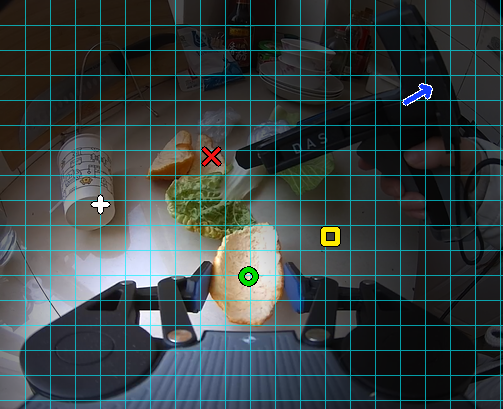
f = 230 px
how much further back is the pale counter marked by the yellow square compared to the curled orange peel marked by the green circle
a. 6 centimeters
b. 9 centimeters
b
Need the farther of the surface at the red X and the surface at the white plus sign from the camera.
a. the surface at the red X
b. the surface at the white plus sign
a
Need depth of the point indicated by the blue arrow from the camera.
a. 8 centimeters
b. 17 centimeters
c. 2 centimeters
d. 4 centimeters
a
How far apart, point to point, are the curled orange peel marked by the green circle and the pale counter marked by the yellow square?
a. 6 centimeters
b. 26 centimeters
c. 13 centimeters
c
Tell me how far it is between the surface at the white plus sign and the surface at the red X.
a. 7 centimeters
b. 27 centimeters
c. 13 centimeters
c
